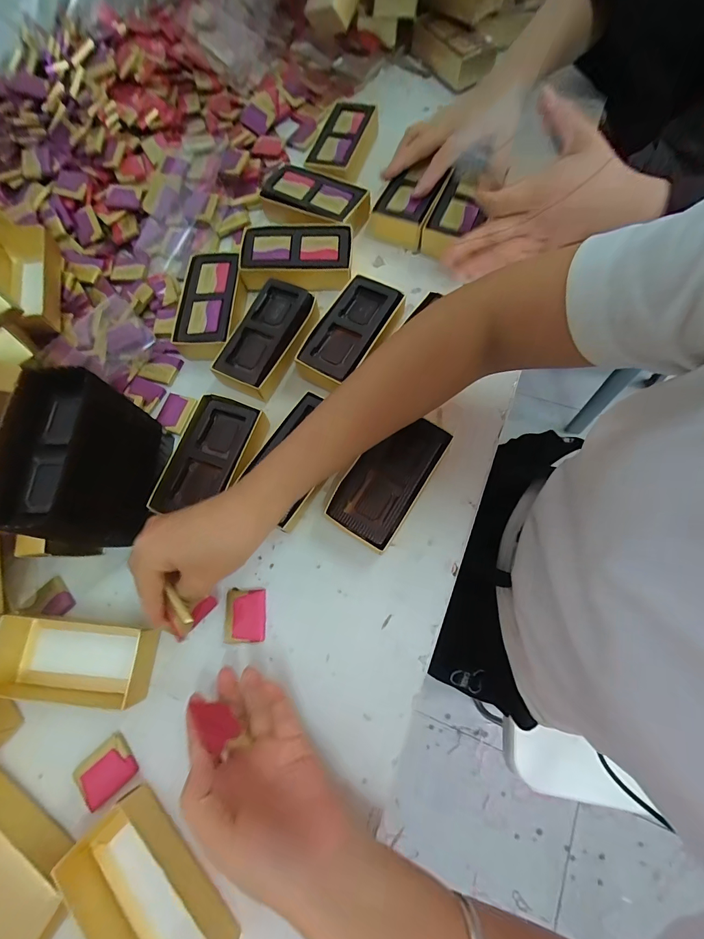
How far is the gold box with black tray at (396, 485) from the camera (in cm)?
32.4
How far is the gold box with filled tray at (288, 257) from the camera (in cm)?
41.0
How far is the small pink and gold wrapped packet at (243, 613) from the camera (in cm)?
31.2
